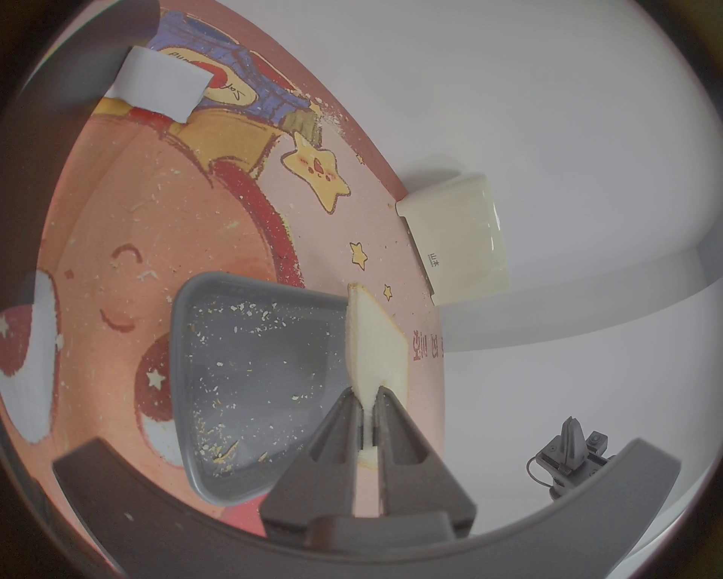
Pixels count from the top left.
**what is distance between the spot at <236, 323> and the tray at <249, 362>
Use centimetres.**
2.1 centimetres

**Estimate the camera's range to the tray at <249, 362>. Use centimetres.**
8.9 centimetres

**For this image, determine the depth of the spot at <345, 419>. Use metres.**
0.065 metres

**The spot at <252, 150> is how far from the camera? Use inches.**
4.4 inches

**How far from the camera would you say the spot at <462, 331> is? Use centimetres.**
104.5 centimetres

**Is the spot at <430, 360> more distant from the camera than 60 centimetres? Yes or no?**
No

